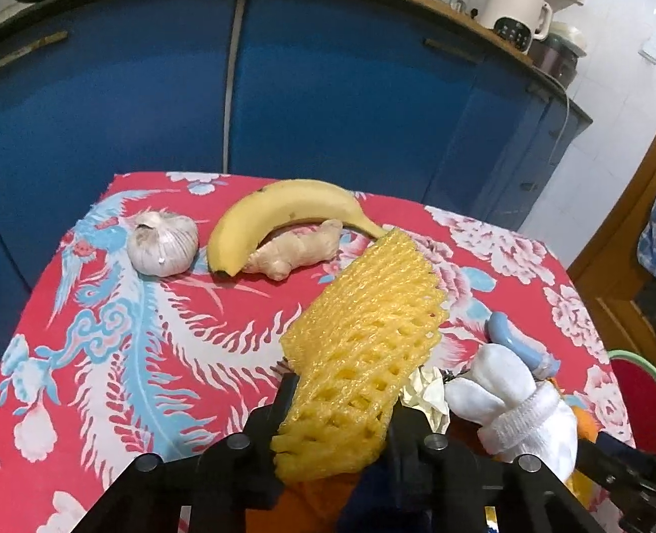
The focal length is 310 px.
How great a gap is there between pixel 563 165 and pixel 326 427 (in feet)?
4.545

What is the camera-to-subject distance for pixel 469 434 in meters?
0.154

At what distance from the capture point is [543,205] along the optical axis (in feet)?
3.570

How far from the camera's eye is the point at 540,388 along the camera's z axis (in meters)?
0.104

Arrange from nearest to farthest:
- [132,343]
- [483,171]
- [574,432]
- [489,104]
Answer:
[574,432], [132,343], [489,104], [483,171]

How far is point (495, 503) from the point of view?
5.5 centimetres

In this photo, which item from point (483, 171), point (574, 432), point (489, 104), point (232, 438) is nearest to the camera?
point (232, 438)

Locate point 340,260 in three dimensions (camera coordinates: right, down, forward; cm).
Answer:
(1.0, -0.5, 24.9)

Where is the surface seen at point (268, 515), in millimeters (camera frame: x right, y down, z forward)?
(-29, 112, 106)

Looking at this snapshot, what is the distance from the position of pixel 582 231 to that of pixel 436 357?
1.243m

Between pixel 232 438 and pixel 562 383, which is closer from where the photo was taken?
pixel 232 438

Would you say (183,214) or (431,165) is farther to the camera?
(431,165)

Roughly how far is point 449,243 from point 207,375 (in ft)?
0.836

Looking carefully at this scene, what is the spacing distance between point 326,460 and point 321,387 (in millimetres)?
22

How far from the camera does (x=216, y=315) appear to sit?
0.191 meters

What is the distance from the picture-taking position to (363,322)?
10.9cm

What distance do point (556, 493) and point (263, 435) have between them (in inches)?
3.23

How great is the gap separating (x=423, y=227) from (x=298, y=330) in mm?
217

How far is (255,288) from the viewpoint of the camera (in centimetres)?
21.3

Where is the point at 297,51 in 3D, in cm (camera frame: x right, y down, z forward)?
(-4.4, -29.5, 34.7)

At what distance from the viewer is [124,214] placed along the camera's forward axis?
0.815ft

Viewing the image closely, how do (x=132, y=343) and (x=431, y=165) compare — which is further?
(x=431, y=165)

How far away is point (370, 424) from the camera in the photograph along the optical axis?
79 mm
